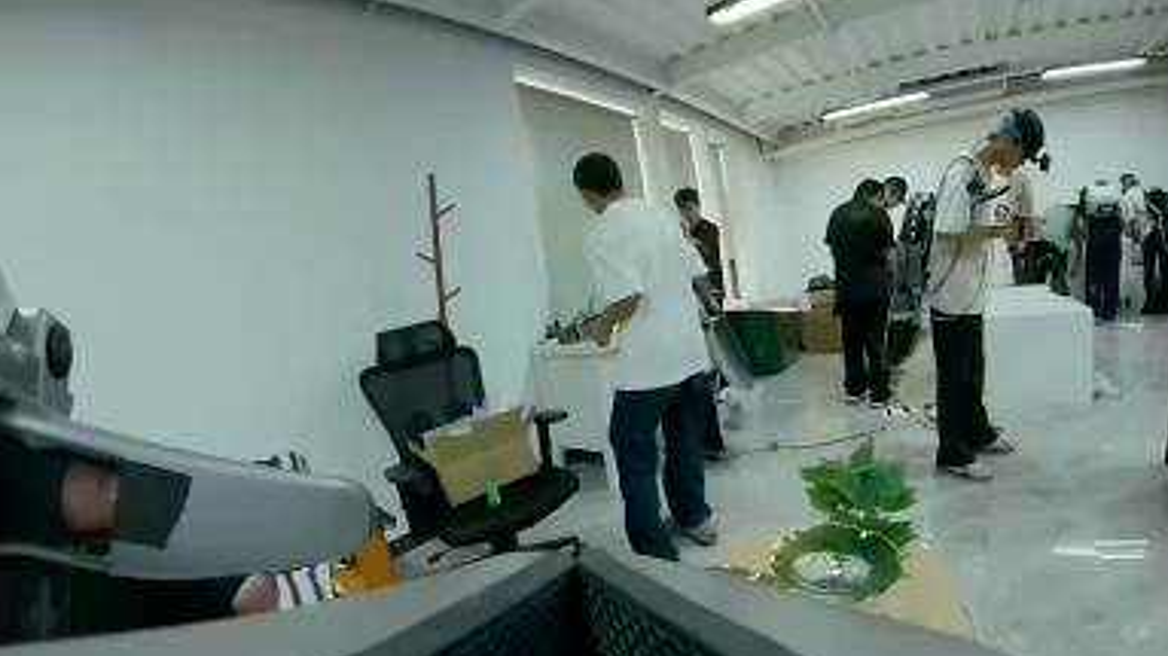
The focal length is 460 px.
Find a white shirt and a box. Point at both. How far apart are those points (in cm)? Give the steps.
White shirt: pixel (632, 248), depth ≈ 147.2 cm
Box: pixel (483, 450), depth ≈ 155.3 cm
Difference in the image plane ≈ 85.3 cm
Depth difference = 155.3 − 147.2 = 8.1 cm
Total distance = √(difference in the image plane² + depth difference²) = √(85.3² + 8.1²) = 85.7 cm
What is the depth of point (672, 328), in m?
1.520
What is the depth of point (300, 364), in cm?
173.2
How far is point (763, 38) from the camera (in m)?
3.090
